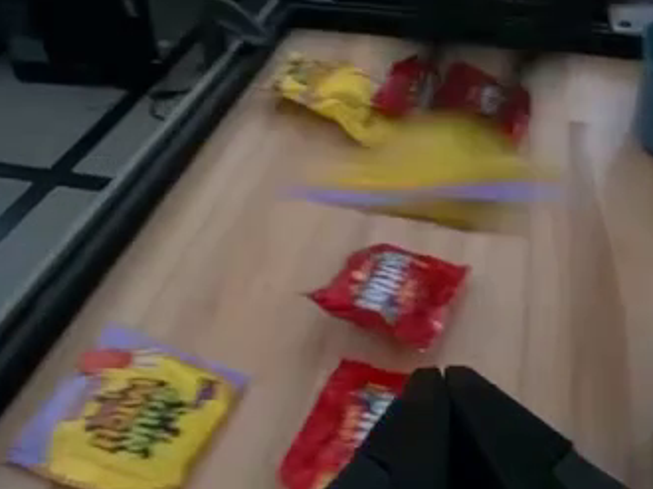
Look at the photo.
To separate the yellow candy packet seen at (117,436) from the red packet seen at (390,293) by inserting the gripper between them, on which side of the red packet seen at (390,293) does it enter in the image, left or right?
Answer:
left
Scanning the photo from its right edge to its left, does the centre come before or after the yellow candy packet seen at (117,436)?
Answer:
before
